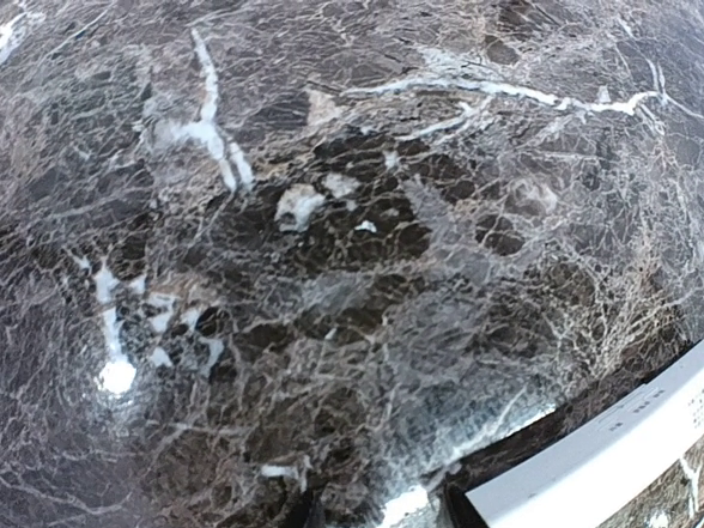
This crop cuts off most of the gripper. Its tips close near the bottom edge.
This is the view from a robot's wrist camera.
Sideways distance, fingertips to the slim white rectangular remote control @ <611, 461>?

right 3.0in

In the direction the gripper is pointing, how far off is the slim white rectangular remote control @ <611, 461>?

0.7in

